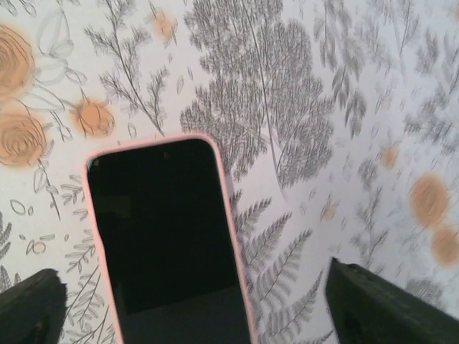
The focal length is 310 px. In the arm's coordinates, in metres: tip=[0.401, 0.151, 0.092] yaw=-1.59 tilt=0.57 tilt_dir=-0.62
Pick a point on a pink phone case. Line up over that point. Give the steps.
Pink phone case: pixel (134, 145)
Where the gripper would land: (156, 240)
Offset right in the picture: about -0.011 m
Offset up in the picture: about 0.052 m
Picture right, in the arm's axes = (cos(yaw), sin(yaw)) = (cos(-1.59), sin(-1.59)) = (-0.019, -1.000)
Picture up, in the arm's axes = (-sin(yaw), cos(yaw)) = (1.000, -0.019)
Move = offset right * picture right + offset up * picture up = -0.011 * (-0.019, -1.000) + 0.052 * (1.000, -0.019) = (0.052, 0.010) m
New position = tip + move = (0.401, 0.151) + (0.052, 0.010) = (0.453, 0.161) m
Length of the move = sqrt(0.052^2 + 0.010^2) = 0.053 m
Lined up to begin with (within 0.02 m)? 0.053 >= 0.02, so no
